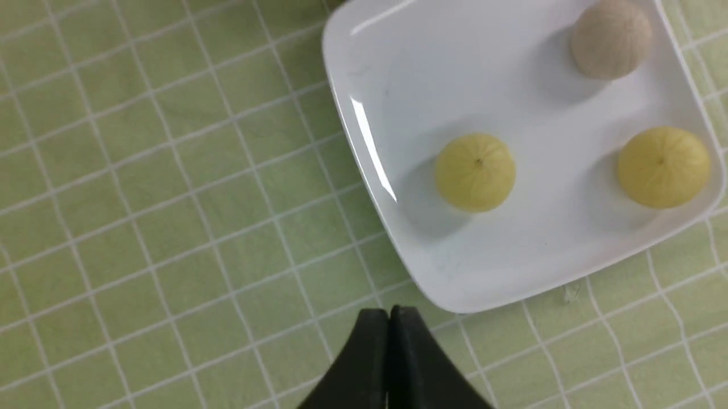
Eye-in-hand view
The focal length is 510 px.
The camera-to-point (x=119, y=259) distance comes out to 404 mm.
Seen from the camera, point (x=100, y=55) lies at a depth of 428 mm.
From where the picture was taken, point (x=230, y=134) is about 419 mm away.
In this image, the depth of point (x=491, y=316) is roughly 399 mm.
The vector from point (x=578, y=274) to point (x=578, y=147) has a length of 102 mm.
